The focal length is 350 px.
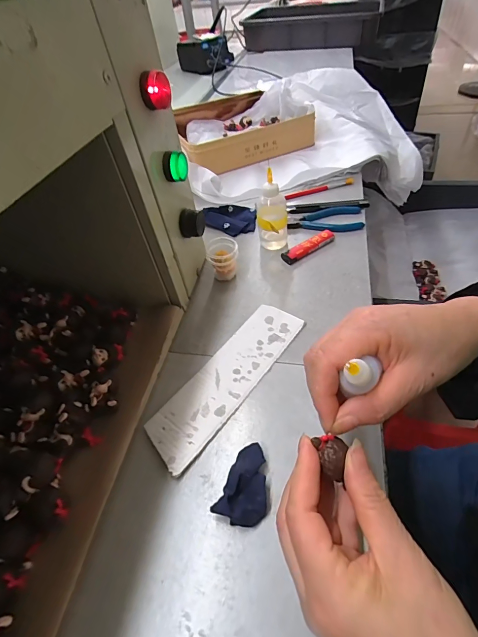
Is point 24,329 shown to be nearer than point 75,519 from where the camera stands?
No

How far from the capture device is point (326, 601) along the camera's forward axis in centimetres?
17.7

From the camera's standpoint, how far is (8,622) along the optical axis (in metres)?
0.221

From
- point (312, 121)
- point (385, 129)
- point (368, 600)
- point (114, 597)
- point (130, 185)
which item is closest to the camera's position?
point (368, 600)

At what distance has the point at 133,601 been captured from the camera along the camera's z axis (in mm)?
243

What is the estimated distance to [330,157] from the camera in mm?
589

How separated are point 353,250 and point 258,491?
12.24 inches

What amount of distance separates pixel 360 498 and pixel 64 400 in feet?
0.779

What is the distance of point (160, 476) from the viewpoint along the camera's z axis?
28.9 cm

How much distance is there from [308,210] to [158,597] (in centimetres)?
45.7

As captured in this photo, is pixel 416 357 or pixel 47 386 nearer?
pixel 416 357

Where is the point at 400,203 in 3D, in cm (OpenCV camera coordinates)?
(34.1, -24.4, 68.7)

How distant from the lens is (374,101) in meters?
0.741

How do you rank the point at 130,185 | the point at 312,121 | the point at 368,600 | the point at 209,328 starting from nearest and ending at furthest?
the point at 368,600 → the point at 130,185 → the point at 209,328 → the point at 312,121

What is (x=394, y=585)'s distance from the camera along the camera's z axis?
177mm

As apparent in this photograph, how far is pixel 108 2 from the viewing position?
0.224 meters

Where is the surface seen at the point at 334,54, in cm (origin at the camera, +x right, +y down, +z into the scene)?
(37.0, -101.8, 122.1)

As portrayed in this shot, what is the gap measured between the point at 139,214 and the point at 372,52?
7.740 ft

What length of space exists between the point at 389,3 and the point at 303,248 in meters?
2.263

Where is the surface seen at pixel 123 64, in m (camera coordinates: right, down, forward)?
(-0.085, -0.189, 0.246)

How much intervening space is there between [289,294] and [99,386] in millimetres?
217

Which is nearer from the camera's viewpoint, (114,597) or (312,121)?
(114,597)

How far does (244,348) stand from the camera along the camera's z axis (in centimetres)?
35.6
